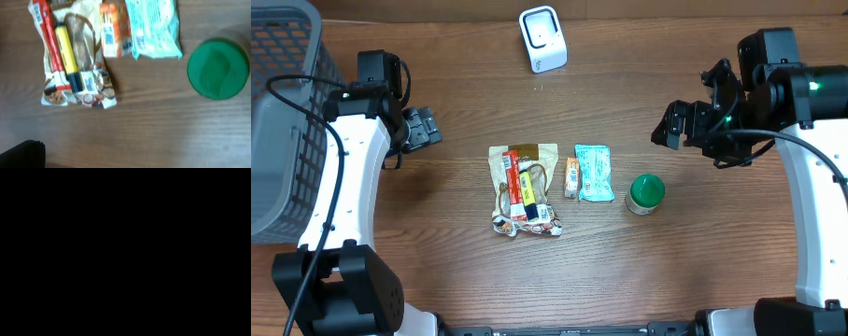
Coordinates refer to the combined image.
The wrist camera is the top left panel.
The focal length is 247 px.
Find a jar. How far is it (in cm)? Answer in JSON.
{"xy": [218, 68], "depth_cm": 25.8}
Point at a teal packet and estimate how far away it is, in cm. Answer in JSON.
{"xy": [151, 11], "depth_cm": 33.5}
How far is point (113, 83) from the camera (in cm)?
42.1
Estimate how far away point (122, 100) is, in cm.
42.4
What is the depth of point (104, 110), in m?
0.444
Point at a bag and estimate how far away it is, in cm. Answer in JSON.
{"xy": [70, 42], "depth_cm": 39.4}
